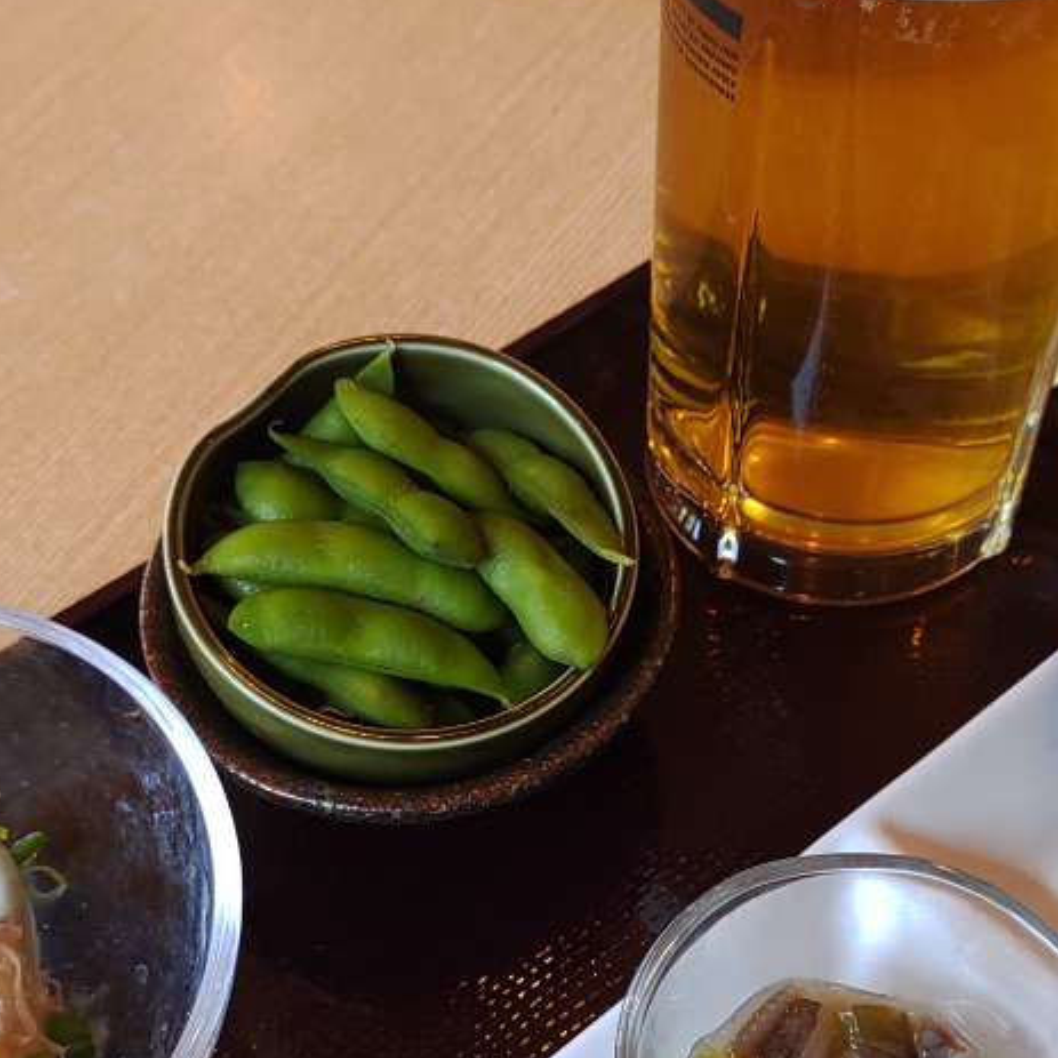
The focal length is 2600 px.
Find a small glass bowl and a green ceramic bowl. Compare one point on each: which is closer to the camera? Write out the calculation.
Small glass bowl: pixel (926, 972), depth ≈ 42.1 cm
Green ceramic bowl: pixel (449, 407), depth ≈ 47.1 cm
Comparison: 42.1 < 47.1
Closer to the camera: small glass bowl
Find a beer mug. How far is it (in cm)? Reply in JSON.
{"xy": [949, 44], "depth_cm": 39.4}
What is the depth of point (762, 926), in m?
0.42
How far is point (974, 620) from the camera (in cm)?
48.3
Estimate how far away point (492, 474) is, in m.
0.46
